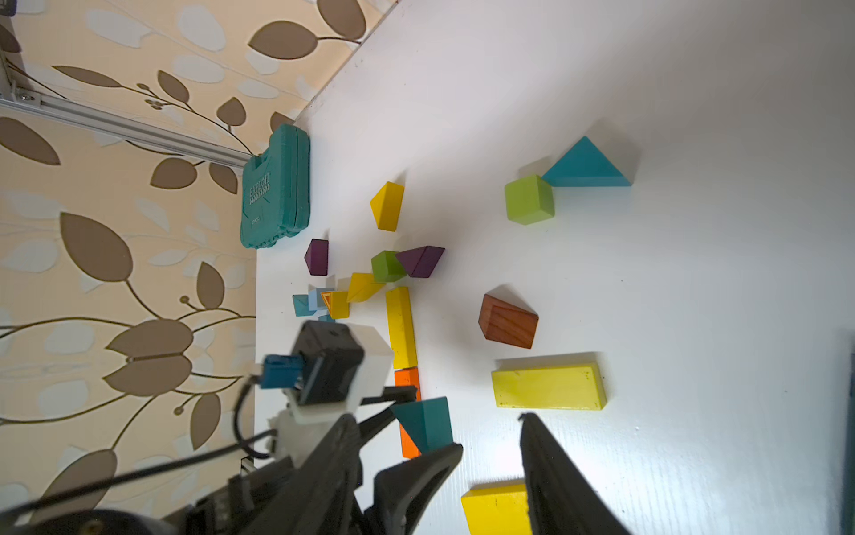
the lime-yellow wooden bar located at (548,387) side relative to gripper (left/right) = Right
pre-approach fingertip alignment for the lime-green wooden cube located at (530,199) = 7.6 cm to the right, 2.3 cm up
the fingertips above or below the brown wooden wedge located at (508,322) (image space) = Below
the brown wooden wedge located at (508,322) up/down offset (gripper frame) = 7.2 cm down
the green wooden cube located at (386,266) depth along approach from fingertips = 25.9 cm
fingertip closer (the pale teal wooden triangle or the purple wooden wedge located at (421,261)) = The pale teal wooden triangle
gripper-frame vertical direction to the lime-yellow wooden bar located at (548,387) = Down
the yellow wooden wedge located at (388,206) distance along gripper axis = 31.2 cm
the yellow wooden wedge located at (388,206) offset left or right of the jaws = 6.2 cm to the left
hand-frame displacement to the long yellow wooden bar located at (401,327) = 4.1 cm to the left, 13.7 cm down, 22.6 cm forward
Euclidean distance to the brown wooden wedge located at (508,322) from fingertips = 17.8 cm
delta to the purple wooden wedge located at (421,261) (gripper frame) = 1.6 cm to the left, 5.9 cm down, 23.3 cm forward
